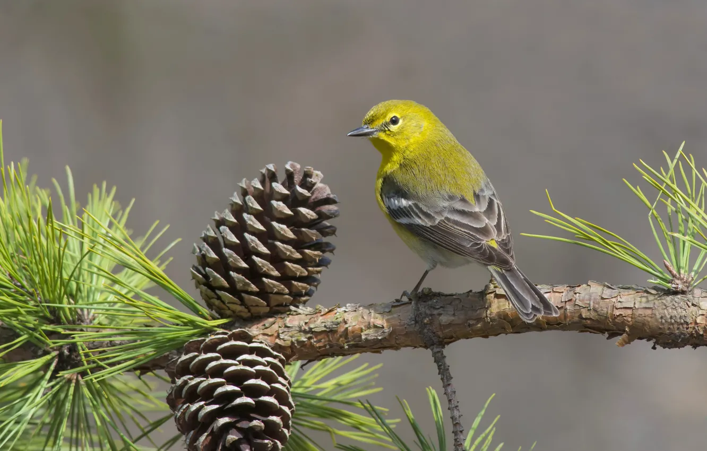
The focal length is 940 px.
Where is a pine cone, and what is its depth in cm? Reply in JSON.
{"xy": [266, 244], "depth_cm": 31.4}
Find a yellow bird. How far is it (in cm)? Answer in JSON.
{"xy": [443, 200], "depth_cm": 42.4}
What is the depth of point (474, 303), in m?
0.31
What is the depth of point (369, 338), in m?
0.31
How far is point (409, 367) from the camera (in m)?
0.61
